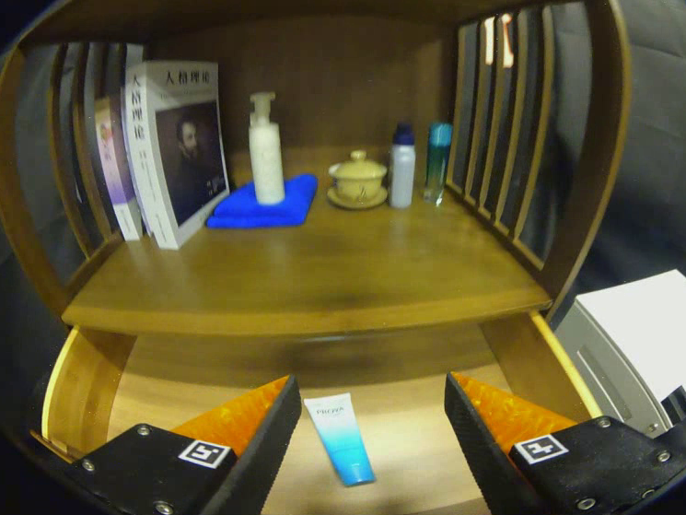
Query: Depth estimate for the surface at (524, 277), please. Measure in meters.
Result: 0.268 meters
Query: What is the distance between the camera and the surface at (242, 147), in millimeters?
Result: 469 millimeters
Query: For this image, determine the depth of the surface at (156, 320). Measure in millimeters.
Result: 234 millimeters
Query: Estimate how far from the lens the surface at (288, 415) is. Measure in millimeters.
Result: 119 millimeters
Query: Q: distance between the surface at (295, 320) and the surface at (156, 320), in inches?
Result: 5.3 inches
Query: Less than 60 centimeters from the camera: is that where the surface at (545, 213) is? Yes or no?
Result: no
